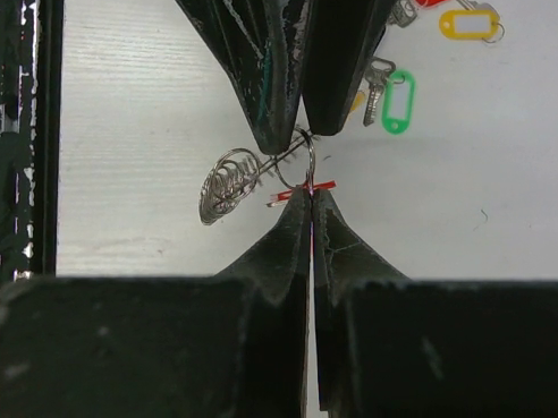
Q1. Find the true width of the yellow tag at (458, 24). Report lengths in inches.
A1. About 0.9 inches.

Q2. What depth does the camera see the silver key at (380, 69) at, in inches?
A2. Estimated at 13.1 inches.

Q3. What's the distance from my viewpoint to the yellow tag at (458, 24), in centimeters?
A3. I'd say 34.6 centimeters.

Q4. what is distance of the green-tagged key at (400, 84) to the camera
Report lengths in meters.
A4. Depth: 0.334 meters.

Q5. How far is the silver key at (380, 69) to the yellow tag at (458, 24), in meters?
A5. I'd say 0.076 meters.

